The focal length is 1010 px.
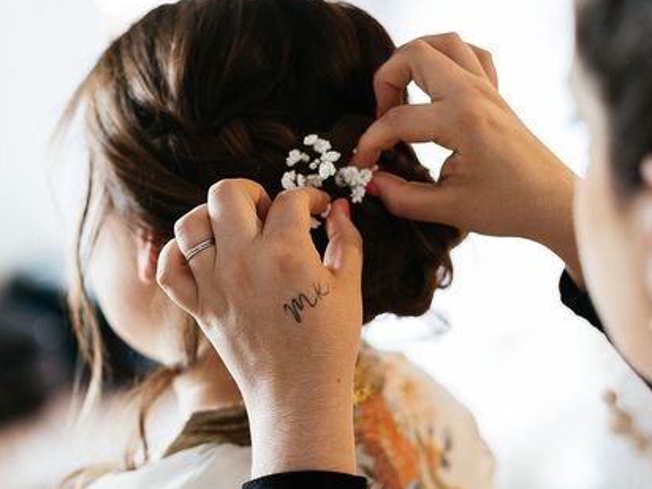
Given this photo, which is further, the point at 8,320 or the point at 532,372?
the point at 532,372

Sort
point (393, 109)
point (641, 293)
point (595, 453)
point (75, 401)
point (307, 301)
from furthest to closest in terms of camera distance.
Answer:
1. point (595, 453)
2. point (75, 401)
3. point (393, 109)
4. point (307, 301)
5. point (641, 293)

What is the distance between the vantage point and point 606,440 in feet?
7.38

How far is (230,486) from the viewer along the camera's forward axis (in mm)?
855

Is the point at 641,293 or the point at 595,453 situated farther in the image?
the point at 595,453

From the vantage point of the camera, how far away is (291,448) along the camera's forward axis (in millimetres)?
675

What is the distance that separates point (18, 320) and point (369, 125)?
4.41ft

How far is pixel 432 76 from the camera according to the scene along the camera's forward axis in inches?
34.2

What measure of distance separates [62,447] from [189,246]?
1323mm

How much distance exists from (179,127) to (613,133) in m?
0.49

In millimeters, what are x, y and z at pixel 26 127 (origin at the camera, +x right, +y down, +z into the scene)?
(-672, -262, 2261)

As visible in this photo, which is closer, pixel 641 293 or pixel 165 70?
pixel 641 293

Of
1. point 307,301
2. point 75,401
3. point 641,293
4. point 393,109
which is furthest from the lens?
point 75,401

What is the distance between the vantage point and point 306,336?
2.32 ft

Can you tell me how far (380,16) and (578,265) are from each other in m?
2.15

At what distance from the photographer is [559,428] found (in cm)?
239

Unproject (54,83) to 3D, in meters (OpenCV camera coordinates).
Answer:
(-0.61, -0.36, 2.29)

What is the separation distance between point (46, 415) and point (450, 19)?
1.42m

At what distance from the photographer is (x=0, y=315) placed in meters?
2.05

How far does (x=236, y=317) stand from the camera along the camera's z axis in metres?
0.72

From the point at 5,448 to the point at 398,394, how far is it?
46.3 inches

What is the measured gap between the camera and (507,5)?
96.4 inches

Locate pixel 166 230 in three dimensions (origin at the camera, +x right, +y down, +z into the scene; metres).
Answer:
(-0.15, -0.01, 0.94)
